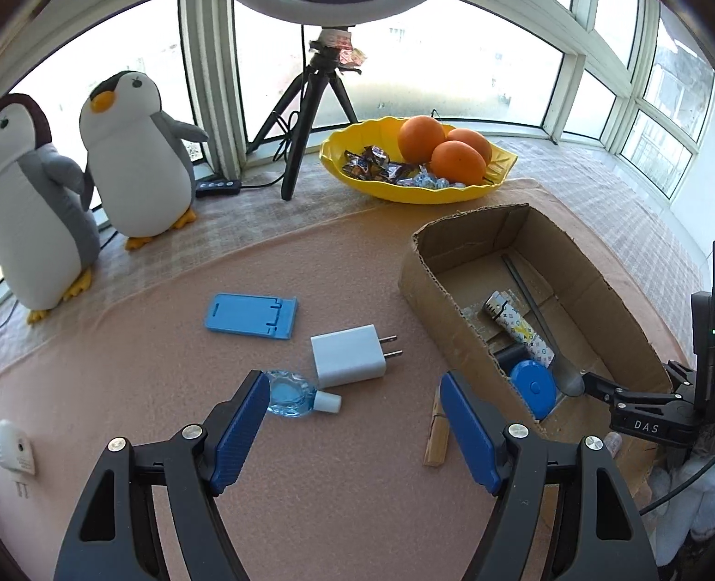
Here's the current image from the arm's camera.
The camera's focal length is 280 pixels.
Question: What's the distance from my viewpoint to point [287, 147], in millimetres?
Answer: Point [287, 147] has a depth from the camera of 324 millimetres.

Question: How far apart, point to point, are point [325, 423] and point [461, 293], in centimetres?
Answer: A string stretched from point [325, 423] to point [461, 293] would measure 15.7 centimetres.

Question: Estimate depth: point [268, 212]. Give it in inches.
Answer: Point [268, 212] lies at roughly 12.2 inches from the camera.

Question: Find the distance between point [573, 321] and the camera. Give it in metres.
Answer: Point [573, 321] is at a depth of 0.231 metres.

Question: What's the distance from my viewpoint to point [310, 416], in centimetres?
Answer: Point [310, 416] sits 17.8 centimetres from the camera.

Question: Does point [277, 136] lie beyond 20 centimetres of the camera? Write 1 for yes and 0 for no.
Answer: 1

